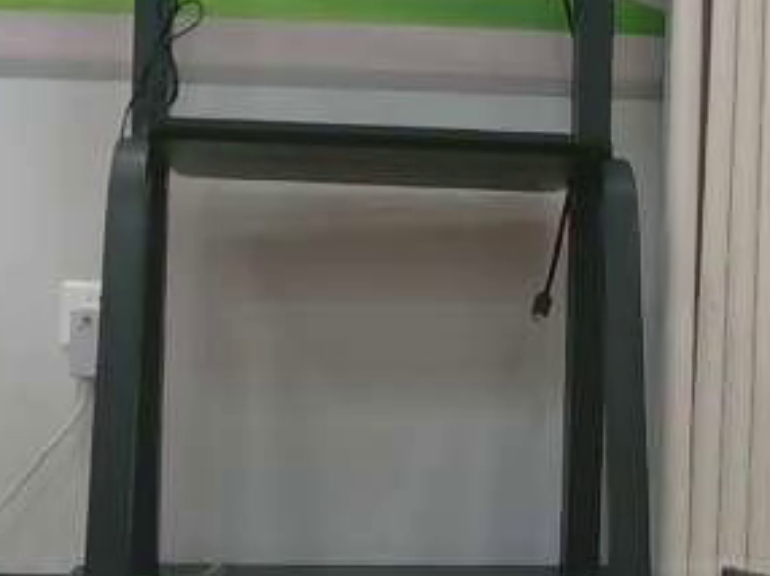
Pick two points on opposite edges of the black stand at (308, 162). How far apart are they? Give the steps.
Real size ≈ 54.4 cm
Edge pixels: (114, 162), (623, 162)
Size in pixels = 623 − 114 = 509 px
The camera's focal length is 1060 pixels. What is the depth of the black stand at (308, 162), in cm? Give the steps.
Depth = focal length × real size ÷ size in pixels = 1060 × 54.4 ÷ 509 = 113.3 cm
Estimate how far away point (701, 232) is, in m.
1.272
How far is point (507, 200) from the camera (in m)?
1.382
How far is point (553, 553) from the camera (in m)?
1.385
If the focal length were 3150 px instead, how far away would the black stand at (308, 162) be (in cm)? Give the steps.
Depth = focal length × real size ÷ size in pixels = 3150 × 54.4 ÷ 509 = 336.7 cm
